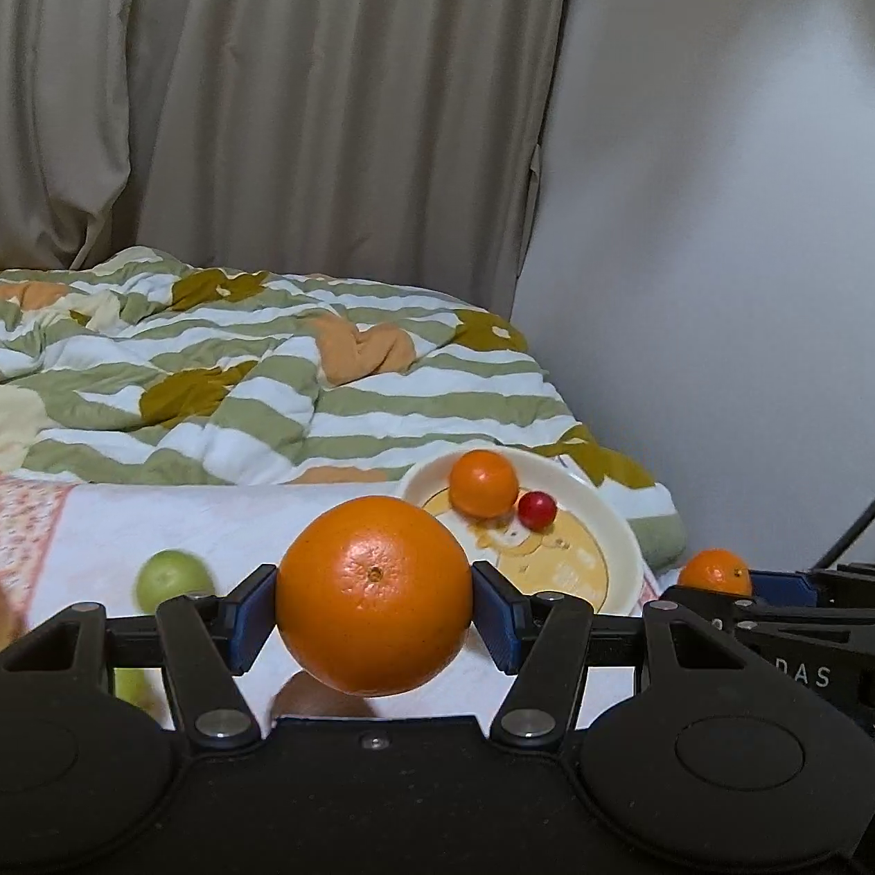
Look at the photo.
the large orange at pixel column 375, row 588 width across - 5.4 centimetres
the green fruit at pixel column 170, row 573 distance from lens - 27.6 centimetres
the flowered quilt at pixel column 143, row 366 vs the large orange at pixel column 375, row 588 closest - the large orange
